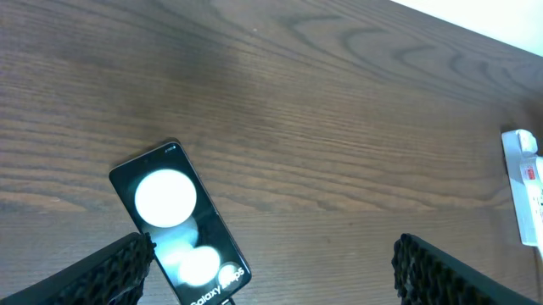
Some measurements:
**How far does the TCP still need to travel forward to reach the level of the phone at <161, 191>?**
approx. 5.9 inches

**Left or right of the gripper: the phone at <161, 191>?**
left

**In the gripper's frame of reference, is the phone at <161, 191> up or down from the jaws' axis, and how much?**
down: 3.0 inches

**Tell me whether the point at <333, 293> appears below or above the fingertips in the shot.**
below

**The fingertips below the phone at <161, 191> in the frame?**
yes

